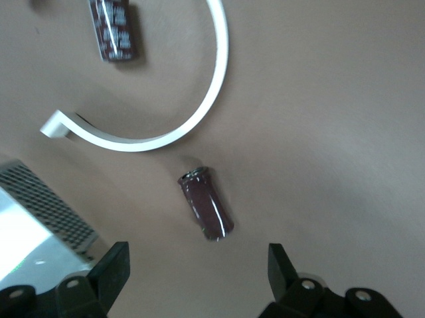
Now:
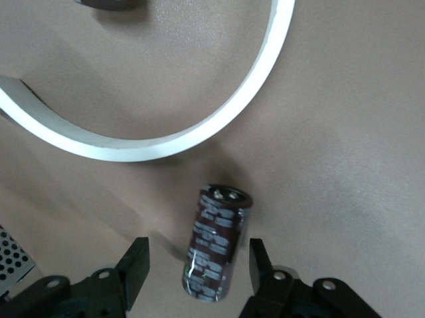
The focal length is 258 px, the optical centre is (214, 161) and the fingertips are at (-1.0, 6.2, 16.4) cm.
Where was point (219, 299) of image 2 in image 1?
[225, 234]
